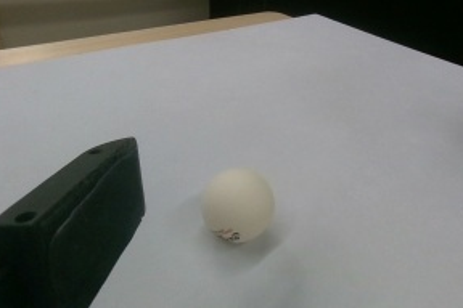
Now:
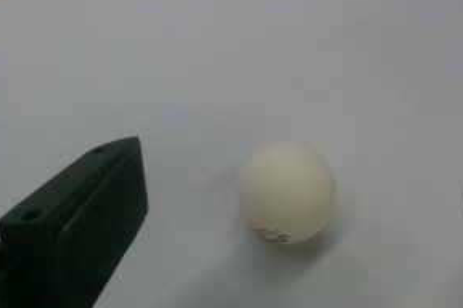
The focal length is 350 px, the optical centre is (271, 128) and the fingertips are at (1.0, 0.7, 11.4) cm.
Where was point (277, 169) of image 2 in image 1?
[229, 186]
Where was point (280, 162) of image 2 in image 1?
[231, 182]
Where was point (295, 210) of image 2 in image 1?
[242, 214]
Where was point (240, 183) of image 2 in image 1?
[203, 202]
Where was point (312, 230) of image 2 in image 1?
[258, 230]
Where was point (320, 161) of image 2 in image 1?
[263, 181]
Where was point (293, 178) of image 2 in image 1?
[240, 192]
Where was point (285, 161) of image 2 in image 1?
[235, 180]
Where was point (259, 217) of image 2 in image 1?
[217, 222]
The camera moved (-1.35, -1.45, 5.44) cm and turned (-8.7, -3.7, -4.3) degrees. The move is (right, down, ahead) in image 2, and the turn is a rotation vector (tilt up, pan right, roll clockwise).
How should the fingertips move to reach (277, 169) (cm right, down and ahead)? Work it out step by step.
Same point in image 1: (229, 186)
Lens distortion: small
With the camera's turn undone = (229, 186) rotated by (8.7, 3.7, 4.3) degrees = (250, 130)
Parallax in y = 130 - 169 = -39 px
Pixels from centre = 130 - 128 = 2 px
Depth = (focal length × move down - pixels from centre × move ahead) / parallax = (350 × (-1.45) - 2 × 5.44) / (-39) = (-507.5 - 10.88) / (-39) = -518.38 / (-39) = 13.3 cm
Right of the camera = (x - centre x) × depth / focal length = (277 - 271) × 13.3 / 350 = 0.2 cm
Down from the camera = (y - centre y) × depth / focal length = (169 - 128) × 13.3 / 350 = 1.6 cm
From the fingertips = (right, down, depth) - fingertips = (0.2, 1.6, 13.3) - (1.0, 0.7, 11.4) = (-0.8, 0.9, 1.9) cm
Between the fingers? no
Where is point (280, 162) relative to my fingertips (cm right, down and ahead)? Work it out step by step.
Same point in image 1: (231, 182)
Lens distortion: small
With the camera's turn undone = (231, 182) rotated by (8.7, 3.7, 4.3) degrees = (252, 126)
Parallax in y = 126 - 162 = -36 px
Pixels from centre = 126 - 128 = -2 px
Depth = (focal length × move down - pixels from centre × move ahead) / parallax = (350 × (-1.45) - (-2) × 5.44) / (-36) = (-507.5 - (-10.88)) / (-36) = -496.62 / (-36) = 13.8 cm
Right of the camera = (x - centre x) × depth / focal length = (280 - 271) × 13.8 / 350 = 0.4 cm
Down from the camera = (y - centre y) × depth / focal length = (162 - 128) × 13.8 / 350 = 1.3 cm
From the fingertips = (right, down, depth) - fingertips = (0.4, 1.3, 13.8) - (1.0, 0.7, 11.4) = (-0.6, 0.6, 2.4) cm
Between the fingers? no
